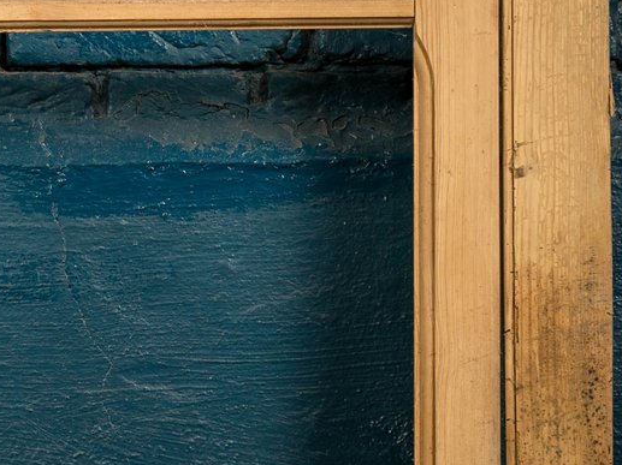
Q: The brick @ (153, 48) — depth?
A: 1.38 m
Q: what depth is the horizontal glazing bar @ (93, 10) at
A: 1.23 m
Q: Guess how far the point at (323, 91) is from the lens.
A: 1.37 m
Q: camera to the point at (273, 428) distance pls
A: 1.38 m
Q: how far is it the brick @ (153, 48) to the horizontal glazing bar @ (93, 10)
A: 0.15 m
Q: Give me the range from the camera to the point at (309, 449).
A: 1.37 m
